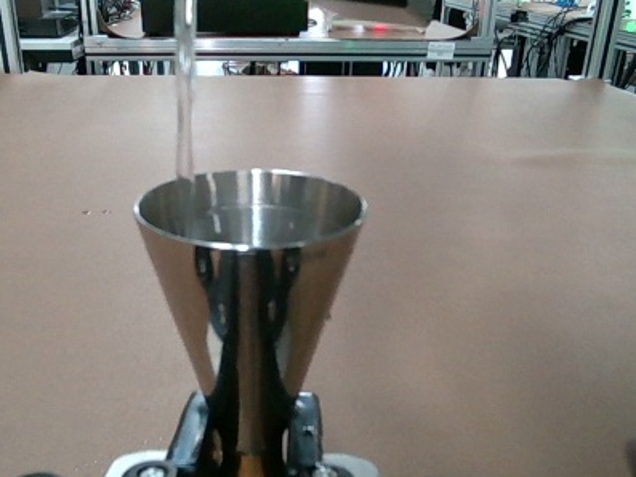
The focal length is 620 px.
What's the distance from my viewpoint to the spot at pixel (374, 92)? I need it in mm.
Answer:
About 1096 mm.
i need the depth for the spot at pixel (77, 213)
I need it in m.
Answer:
About 0.57 m.
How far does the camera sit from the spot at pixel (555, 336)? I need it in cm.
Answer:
About 41 cm.
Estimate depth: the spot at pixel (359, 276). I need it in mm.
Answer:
About 478 mm.
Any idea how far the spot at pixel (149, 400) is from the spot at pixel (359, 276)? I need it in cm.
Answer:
About 20 cm.
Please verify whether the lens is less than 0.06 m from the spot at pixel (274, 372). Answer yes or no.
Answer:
No.
